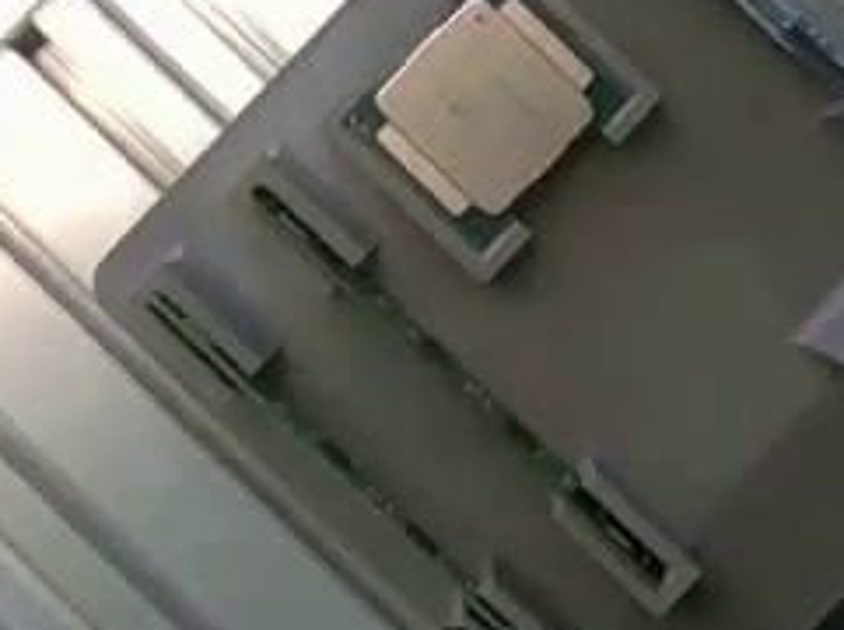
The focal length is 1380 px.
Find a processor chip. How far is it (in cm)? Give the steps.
Location: (488, 106)
Edge pixels: (421, 43), (548, 169)
Apparent size = sqrt((548 - 421)**2 + (169 - 43)**2) = 179 px
True size ~ 4.4 cm
Distance from the camera = focal length * true size / apparent size = 1380 * 4.4 / 179 = 33.9 cm
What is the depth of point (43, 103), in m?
0.36
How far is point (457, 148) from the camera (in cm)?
33.8
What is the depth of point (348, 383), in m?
0.35
